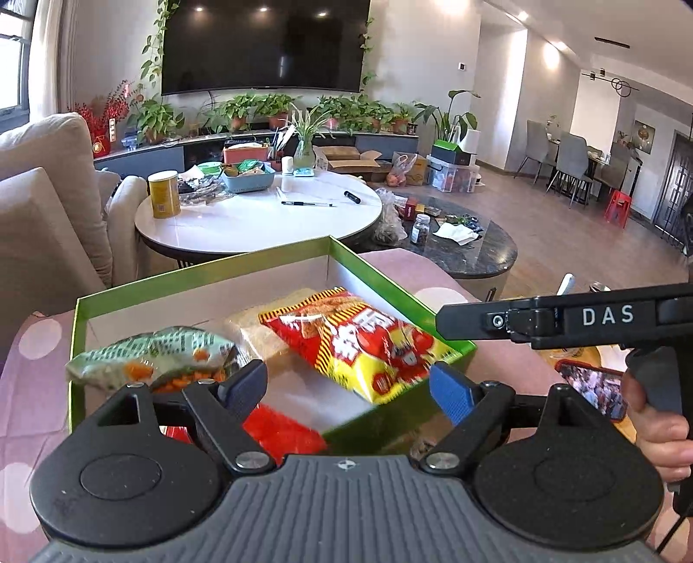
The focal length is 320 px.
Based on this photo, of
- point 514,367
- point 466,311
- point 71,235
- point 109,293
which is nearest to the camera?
point 466,311

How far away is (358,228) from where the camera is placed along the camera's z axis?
76.6 cm

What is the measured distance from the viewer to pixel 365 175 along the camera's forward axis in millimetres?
2257

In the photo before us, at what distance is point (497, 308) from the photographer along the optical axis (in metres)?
0.12

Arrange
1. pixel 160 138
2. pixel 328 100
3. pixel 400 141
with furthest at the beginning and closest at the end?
pixel 400 141, pixel 328 100, pixel 160 138

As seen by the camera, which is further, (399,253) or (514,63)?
(514,63)

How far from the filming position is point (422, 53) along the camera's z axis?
91.69 inches

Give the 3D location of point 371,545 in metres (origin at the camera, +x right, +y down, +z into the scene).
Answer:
(0.004, 0.039, 0.039)

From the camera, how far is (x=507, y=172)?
3779 mm

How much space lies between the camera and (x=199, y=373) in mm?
186

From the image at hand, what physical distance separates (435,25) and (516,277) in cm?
247.9

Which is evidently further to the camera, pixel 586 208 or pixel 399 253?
pixel 586 208

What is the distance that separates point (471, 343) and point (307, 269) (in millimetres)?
195

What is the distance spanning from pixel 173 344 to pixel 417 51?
10.332 feet

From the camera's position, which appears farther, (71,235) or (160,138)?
(160,138)

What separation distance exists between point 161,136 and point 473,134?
2.69m

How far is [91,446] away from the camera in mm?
50

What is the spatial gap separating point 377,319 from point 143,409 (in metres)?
0.17

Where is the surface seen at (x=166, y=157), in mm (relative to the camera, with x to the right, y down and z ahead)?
(-1167, -865, 1750)

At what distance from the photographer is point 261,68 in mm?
1877

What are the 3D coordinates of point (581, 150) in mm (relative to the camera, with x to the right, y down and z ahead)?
(2661, -1578, 2684)

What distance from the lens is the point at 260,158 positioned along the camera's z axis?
1093mm

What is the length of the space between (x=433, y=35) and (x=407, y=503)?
11.088ft
